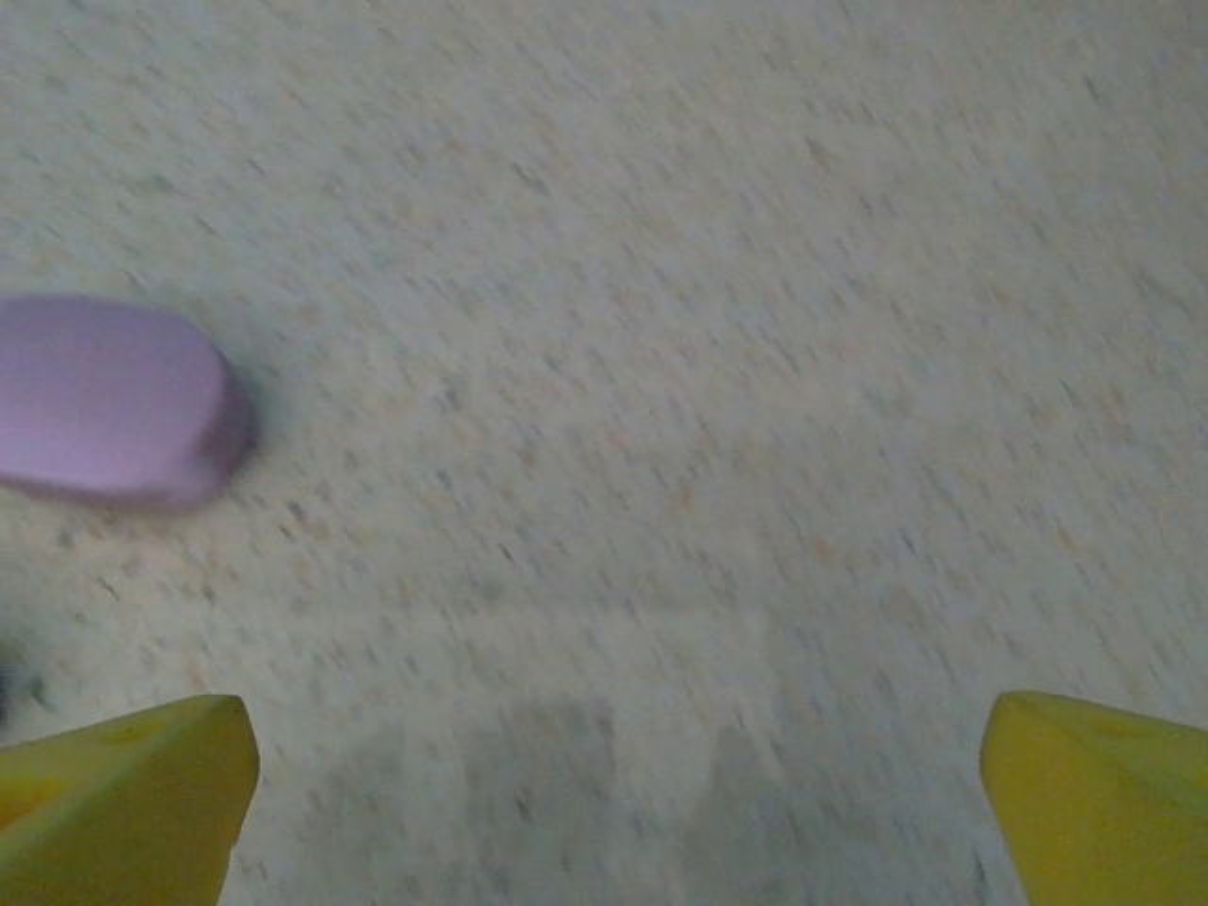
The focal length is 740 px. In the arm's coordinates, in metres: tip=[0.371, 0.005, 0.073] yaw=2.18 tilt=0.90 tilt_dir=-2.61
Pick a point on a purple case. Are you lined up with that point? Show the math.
Purple case: at (114, 401)
Spot straight below the gripper: (586, 760)
Gap right in the image ≈ -0.094 m
Gap up in the image ≈ 0.063 m
Image right, in the arm's axes = (cos(yaw), sin(yaw)) = (cos(2.18), sin(2.18)) = (-0.572, 0.820)
Image up, in the arm's axes = (-sin(yaw), cos(yaw)) = (-0.820, -0.572)
Move = gap right · image right + gap up · image up = -0.094 · (-0.572, 0.820) + 0.063 · (-0.820, -0.572) = (0.002, -0.113) m
New position = tip + move = (0.371, 0.005) + (0.002, -0.113) = (0.373, -0.108) m
Length of the move = √(0.002² + (-0.113)²) = 0.113 m
Lined up (within 0.02 m)? 0.113 ≥ 0.02, so no
